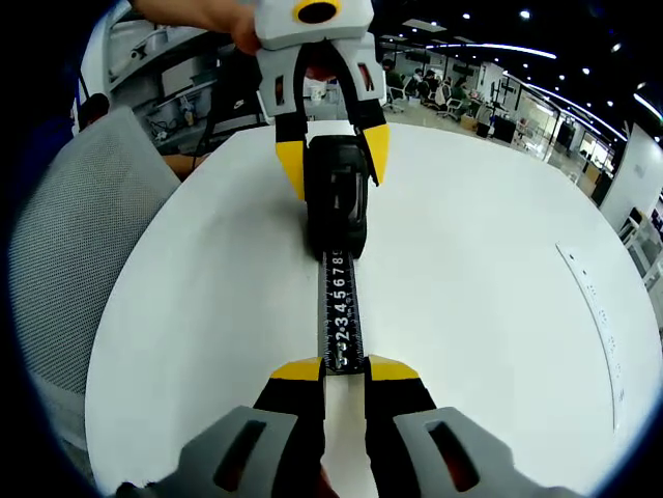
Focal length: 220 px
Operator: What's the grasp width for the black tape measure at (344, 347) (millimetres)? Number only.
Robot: 21
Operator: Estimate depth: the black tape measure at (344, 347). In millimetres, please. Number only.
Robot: 118
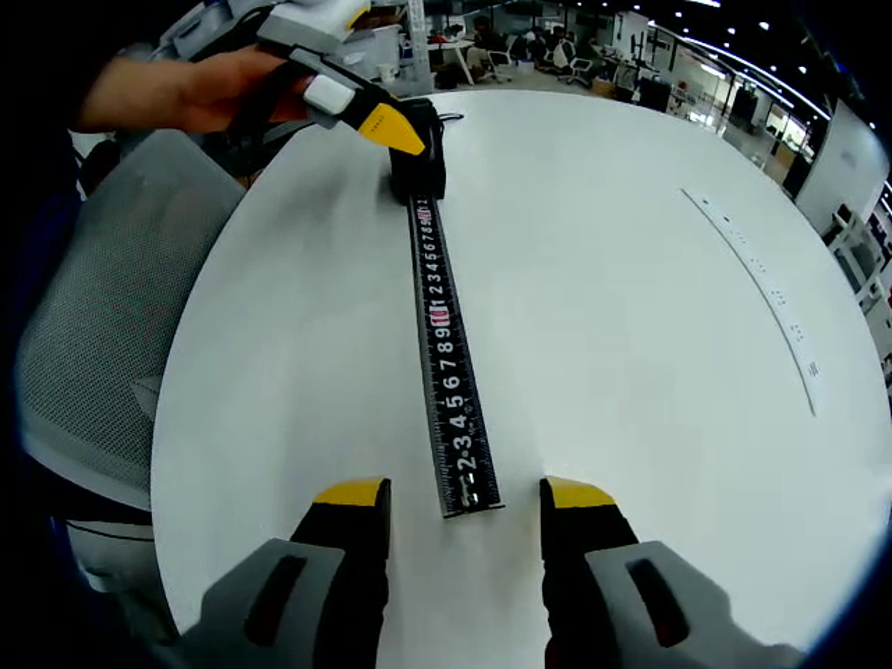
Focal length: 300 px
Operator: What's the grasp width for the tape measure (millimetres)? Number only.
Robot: 24
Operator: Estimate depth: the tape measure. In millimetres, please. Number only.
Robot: 120
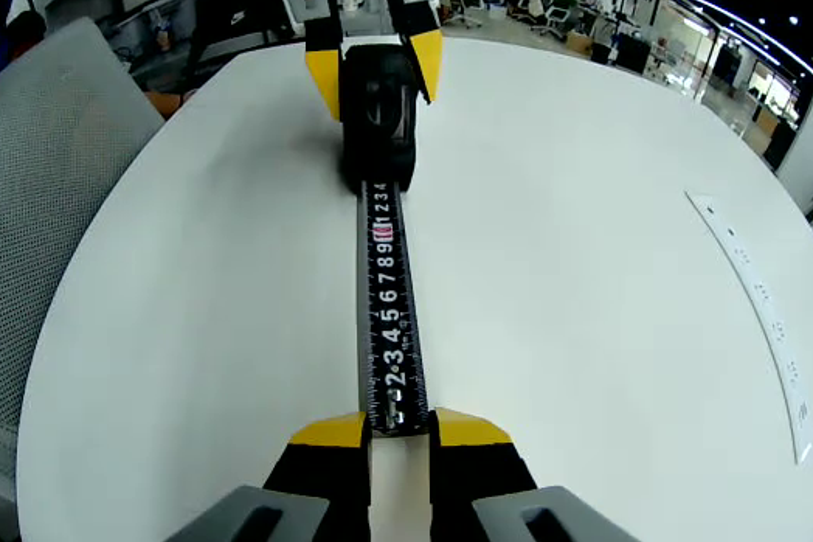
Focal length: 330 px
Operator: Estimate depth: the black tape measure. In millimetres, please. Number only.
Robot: 130
